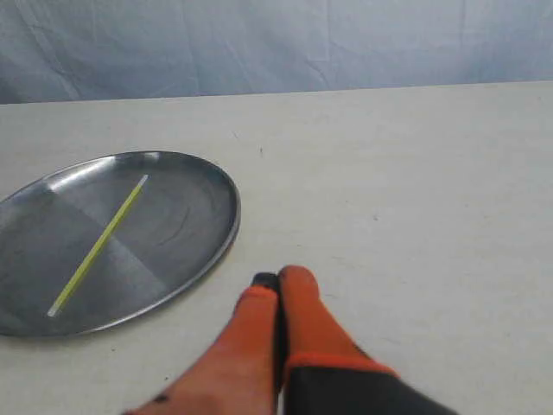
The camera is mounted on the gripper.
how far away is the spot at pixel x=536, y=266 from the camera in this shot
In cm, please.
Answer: 34.0 cm.
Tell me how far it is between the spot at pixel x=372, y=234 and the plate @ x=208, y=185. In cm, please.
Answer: 17.8 cm.
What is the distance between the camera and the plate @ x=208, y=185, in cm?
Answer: 45.1 cm.
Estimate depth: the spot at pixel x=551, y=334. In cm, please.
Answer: 29.1 cm.
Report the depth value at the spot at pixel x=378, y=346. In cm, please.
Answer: 29.2 cm.
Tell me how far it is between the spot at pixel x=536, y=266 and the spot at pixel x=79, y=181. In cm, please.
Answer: 44.9 cm.
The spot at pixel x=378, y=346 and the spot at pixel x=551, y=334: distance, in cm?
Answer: 11.8 cm.
